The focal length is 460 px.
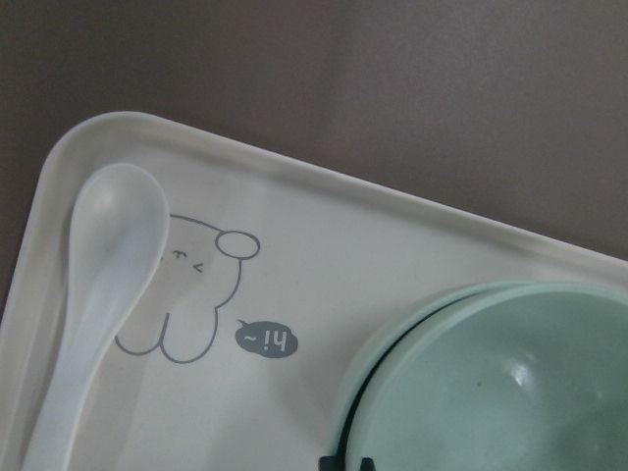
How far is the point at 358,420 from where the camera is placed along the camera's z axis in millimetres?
169

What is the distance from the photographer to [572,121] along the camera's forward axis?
0.23 m

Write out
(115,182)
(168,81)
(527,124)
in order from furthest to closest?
(527,124), (168,81), (115,182)

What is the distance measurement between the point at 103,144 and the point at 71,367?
8.9 cm

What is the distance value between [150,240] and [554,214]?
0.19 metres

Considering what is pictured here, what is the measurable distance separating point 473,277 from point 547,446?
80 millimetres

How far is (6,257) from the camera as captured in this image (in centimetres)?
18.7

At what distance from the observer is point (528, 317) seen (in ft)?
0.61

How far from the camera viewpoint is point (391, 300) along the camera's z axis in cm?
21.5

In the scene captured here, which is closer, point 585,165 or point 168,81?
point 168,81

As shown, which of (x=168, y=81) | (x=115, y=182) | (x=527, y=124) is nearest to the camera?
(x=115, y=182)

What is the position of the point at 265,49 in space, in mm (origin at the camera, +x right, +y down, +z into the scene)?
(-21, -82, 199)

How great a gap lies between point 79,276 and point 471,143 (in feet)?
0.60

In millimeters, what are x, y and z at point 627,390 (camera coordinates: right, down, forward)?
(128, 62, 185)

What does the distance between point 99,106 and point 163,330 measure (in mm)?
98

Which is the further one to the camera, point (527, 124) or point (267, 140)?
point (527, 124)

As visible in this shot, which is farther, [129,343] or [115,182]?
[129,343]

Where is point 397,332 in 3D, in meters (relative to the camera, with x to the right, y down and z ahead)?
(0.036, 0.041, 0.198)

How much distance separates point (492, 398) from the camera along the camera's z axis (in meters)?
0.20

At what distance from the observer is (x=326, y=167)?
207mm

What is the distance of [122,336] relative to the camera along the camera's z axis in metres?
0.19

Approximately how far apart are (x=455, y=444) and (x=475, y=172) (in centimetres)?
12.4

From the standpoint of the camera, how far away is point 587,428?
0.19m
